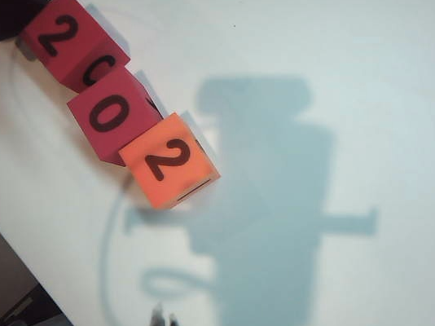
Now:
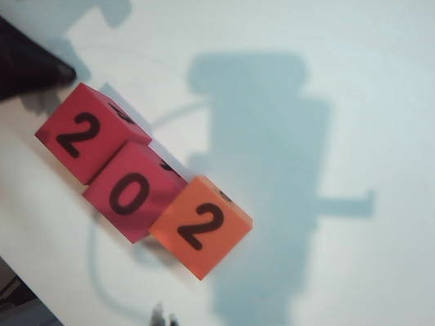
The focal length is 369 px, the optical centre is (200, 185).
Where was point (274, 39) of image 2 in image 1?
[316, 81]
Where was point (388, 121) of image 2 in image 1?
[429, 165]
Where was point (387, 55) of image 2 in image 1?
[429, 102]
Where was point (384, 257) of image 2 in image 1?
[423, 302]
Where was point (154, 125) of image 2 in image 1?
hidden
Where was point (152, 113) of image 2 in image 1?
hidden
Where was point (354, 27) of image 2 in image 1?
[397, 73]
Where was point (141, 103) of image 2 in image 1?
hidden
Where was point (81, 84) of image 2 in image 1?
moved
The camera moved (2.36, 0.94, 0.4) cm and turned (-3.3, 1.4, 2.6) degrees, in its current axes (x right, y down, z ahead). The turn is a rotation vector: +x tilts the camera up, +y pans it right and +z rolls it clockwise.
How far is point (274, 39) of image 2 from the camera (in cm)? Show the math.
Match in image 1: (316, 81)
Lens distortion: small
Corrected for the turn = (316, 81) rotated by (3.3, -1.4, -2.6) degrees = (303, 53)
Shift in x = 303 − 274 = 29 px
Pixels from centre = 303 − 200 = 103 px
Depth = (focal length × move right − pixels from centre × move ahead) ÷ shift = (369 × 2.36 − 103 × 0.4) ÷ 29 = (870.84 − 41.2) ÷ 29 = 829.64 ÷ 29 = 28.6 cm
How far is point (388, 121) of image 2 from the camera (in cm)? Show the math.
Match in image 1: (429, 165)
Lens distortion: small
Corrected for the turn = (429, 165) rotated by (3.3, -1.4, -2.6) degrees = (416, 134)
Shift in x = 416 − 388 = 28 px
Pixels from centre = 416 − 200 = 216 px
Depth = (focal length × move right − pixels from centre × move ahead) ÷ shift = (369 × 2.36 − 216 × 0.4) ÷ 28 = (870.84 − 86.4) ÷ 28 = 784.44 ÷ 28 = 28.0 cm
